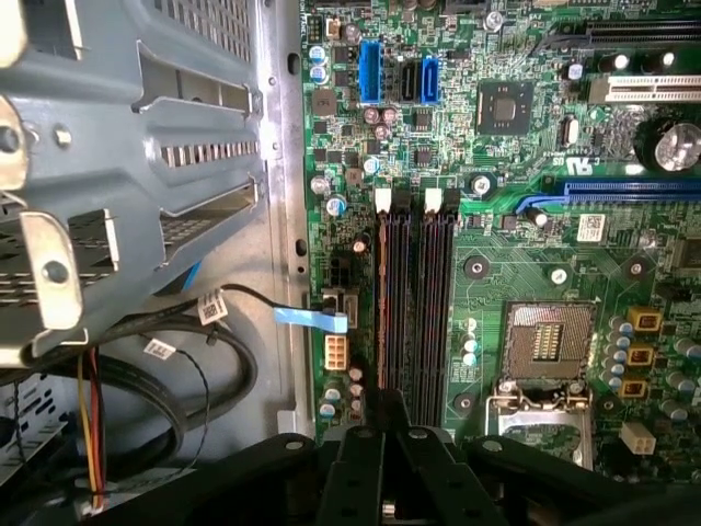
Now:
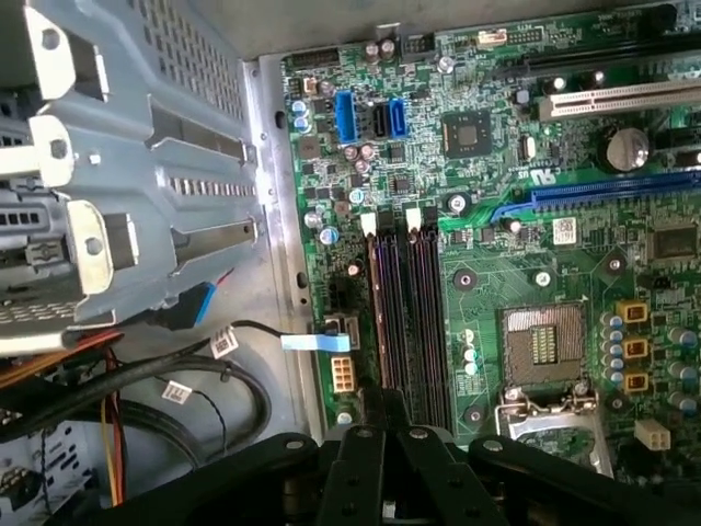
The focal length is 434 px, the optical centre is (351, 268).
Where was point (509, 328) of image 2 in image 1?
[515, 322]
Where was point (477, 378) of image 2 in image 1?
[472, 367]
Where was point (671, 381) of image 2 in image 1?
[667, 389]
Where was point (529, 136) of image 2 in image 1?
[573, 118]
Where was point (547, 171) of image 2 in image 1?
[584, 160]
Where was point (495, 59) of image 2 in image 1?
[551, 22]
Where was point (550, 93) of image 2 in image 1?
[607, 72]
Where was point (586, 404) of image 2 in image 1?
[578, 404]
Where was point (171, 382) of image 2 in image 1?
[154, 340]
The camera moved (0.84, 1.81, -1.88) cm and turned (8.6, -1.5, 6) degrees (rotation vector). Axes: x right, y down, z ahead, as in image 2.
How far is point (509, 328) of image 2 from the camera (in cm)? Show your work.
Match in image 1: (515, 322)
Lens distortion: small
With the camera's turn undone = (515, 322) rotated by (-8.6, 1.5, -6) degrees = (541, 372)
Shift in y = 372 - 328 = 44 px
Pixels from centre = 372 - 268 = 104 px
Depth = (focal length * move down - pixels from centre * move ahead) / shift = (434 * 1.81 - 104 * (-1.88)) / 44 = (785.54 - (-195.52)) / 44 = 981.06 / 44 = 22.3 cm
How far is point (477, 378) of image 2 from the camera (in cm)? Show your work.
Match in image 1: (472, 367)
Lens distortion: small
With the camera's turn undone = (472, 367) rotated by (-8.6, 1.5, -6) degrees = (504, 425)
Shift in y = 425 - 378 = 47 px
Pixels from centre = 425 - 268 = 157 px
Depth = (focal length * move down - pixels from centre * move ahead) / shift = (434 * 1.81 - 157 * (-1.88)) / 47 = (785.54 - (-295.16)) / 47 = 1080.7 / 47 = 23.0 cm
